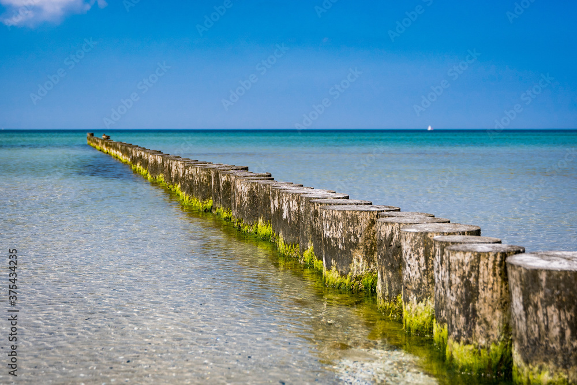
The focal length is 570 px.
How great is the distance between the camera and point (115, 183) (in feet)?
52.0

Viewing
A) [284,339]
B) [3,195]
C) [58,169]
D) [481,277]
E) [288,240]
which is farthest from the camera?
[58,169]

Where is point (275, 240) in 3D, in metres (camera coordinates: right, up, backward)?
(-0.17, -0.62, -7.34)

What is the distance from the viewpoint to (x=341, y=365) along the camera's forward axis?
3.62 meters

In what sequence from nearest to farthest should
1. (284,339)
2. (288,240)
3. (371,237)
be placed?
(284,339)
(371,237)
(288,240)

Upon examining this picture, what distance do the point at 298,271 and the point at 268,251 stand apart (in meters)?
1.09

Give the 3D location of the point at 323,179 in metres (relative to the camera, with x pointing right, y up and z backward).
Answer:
(1.09, 0.40, -17.92)

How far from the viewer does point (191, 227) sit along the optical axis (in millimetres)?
8867

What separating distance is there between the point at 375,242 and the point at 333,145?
1909 inches

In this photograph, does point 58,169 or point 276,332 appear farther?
point 58,169

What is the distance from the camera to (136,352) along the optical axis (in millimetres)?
3785

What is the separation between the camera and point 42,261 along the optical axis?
6352 millimetres

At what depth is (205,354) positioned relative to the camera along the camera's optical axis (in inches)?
150

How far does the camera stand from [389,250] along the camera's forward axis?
14.8 feet

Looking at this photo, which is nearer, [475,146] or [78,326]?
[78,326]

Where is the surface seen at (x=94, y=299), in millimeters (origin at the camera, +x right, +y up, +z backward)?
(-1673, -920, -4949)

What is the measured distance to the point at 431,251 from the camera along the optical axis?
13.2ft

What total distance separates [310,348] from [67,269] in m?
3.22

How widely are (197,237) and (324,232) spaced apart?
3.09 metres

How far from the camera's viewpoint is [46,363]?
3607mm

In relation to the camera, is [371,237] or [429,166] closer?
[371,237]

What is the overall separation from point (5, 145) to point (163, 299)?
173ft

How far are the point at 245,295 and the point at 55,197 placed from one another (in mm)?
8701
